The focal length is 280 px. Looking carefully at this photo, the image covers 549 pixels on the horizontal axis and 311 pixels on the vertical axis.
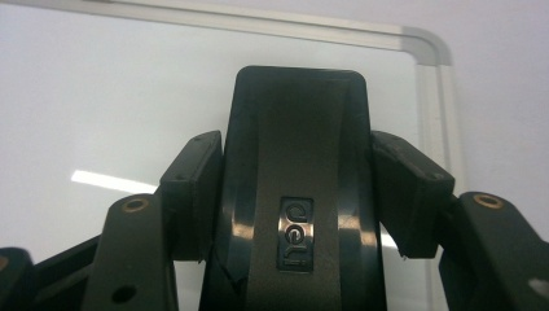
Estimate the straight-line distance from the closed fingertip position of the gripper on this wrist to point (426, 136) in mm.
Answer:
65

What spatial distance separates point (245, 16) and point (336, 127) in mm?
100

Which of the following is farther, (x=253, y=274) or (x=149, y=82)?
(x=149, y=82)

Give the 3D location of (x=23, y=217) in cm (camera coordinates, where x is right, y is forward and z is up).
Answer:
(-10.4, 11.6, -2.6)

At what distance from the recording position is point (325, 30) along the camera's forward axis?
15.4 centimetres

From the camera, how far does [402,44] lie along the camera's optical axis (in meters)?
0.150

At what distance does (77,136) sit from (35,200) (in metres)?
0.032

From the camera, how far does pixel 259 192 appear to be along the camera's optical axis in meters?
0.084

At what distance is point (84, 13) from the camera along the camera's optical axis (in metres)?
0.160

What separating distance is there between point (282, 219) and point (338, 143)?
1.22 inches

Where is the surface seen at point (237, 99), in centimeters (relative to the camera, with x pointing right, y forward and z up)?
(-1.3, 10.0, 2.0)

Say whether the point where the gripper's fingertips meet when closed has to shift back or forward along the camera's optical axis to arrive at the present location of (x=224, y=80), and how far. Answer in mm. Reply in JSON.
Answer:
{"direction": "forward", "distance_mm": 31}

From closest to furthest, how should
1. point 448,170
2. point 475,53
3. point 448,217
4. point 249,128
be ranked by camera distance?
1. point 448,217
2. point 249,128
3. point 448,170
4. point 475,53

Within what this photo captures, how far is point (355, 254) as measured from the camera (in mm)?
75

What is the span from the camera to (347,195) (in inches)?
3.28

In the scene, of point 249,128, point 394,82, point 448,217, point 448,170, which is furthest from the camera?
point 394,82

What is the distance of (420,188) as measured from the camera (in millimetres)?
70

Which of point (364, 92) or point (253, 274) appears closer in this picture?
point (253, 274)

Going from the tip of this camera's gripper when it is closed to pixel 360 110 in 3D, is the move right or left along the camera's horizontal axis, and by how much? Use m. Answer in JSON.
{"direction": "right", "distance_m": 0.021}

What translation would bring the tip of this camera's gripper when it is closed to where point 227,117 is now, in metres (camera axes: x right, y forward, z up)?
(-0.031, 0.023, 0.025)

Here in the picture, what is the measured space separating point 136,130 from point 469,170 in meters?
0.158

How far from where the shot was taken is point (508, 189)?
127 millimetres

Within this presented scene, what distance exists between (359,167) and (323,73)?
39 mm

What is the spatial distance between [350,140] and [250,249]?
0.152ft

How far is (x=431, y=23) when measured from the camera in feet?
0.566

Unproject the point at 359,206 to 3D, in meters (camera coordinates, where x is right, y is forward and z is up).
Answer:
(0.025, 0.082, -0.015)

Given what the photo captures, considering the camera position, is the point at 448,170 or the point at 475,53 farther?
the point at 475,53
